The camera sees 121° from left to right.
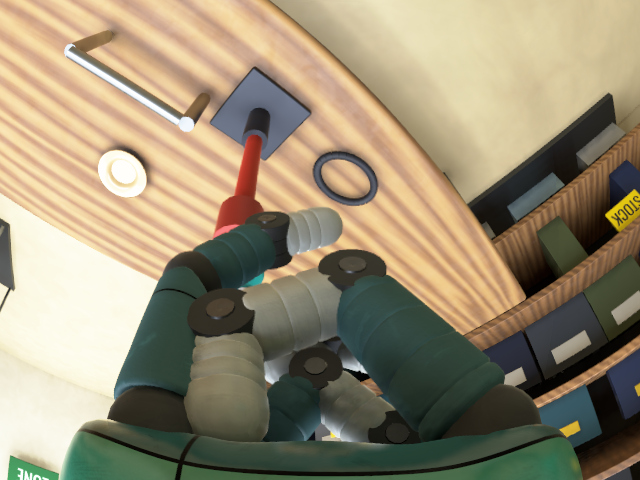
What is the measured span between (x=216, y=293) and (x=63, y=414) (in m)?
7.04

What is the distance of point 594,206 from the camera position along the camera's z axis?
1.37 metres

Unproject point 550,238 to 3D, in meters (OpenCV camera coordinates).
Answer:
(1.312, -0.009, 1.384)

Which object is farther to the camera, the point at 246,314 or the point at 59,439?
the point at 59,439

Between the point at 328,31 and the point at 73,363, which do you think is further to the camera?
the point at 73,363

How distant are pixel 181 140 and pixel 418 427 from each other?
1.768 ft

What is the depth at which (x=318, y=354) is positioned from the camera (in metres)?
0.10

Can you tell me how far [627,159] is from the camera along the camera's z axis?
3.617ft

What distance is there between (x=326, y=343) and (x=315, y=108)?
0.43m

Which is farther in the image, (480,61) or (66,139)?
(480,61)

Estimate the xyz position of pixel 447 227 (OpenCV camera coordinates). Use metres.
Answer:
(0.307, -0.030, 0.687)

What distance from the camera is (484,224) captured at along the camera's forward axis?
1861mm

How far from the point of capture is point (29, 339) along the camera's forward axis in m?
2.86

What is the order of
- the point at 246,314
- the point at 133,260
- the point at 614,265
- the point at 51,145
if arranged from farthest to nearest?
the point at 614,265, the point at 133,260, the point at 51,145, the point at 246,314

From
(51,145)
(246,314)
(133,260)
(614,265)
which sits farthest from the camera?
(614,265)

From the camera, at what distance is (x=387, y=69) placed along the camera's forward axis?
117.0 centimetres

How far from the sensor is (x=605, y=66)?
103.8 cm

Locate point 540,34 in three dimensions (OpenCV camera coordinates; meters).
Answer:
(1.105, -1.030, 0.987)

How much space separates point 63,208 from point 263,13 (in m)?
0.60

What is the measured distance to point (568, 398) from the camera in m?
1.04

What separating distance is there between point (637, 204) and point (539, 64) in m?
0.90

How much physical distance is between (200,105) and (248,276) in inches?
14.83

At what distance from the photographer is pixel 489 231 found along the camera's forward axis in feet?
5.94
